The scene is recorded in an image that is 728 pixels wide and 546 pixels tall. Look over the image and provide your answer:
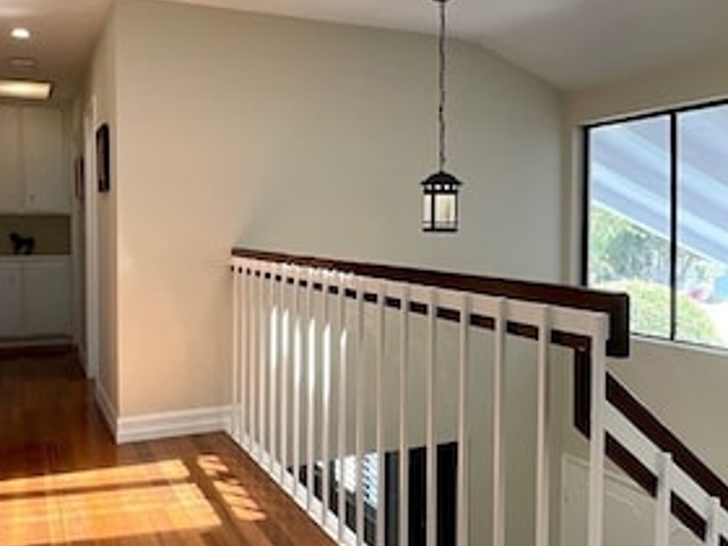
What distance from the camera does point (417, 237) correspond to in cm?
464

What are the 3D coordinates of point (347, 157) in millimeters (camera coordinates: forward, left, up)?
(4341, 124, 733)

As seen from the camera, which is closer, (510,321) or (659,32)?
(510,321)

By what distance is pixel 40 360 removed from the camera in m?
5.98

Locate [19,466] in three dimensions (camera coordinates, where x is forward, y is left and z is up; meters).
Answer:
(3.33, 1.68, -0.93)

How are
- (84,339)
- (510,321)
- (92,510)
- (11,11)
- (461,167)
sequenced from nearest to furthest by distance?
(510,321), (92,510), (11,11), (461,167), (84,339)

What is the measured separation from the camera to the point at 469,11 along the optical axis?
4080 millimetres

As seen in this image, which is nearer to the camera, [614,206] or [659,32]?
[659,32]

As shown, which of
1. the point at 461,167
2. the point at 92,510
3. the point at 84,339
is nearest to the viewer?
the point at 92,510

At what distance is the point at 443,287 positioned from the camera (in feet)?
6.15

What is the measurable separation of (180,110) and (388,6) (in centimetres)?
132

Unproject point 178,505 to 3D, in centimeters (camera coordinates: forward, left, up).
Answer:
(289, 78, -95)

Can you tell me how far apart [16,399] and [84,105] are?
2.40 meters

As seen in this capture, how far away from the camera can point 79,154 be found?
19.5ft

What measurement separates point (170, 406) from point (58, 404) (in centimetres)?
112

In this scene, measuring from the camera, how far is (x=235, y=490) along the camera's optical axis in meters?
3.08

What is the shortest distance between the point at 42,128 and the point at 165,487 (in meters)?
4.78

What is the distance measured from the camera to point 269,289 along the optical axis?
134 inches

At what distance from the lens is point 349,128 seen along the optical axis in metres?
4.34

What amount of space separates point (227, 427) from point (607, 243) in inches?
117

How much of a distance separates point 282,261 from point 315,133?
129 centimetres

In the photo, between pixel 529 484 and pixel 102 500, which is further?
pixel 529 484

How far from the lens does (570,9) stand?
13.0 ft
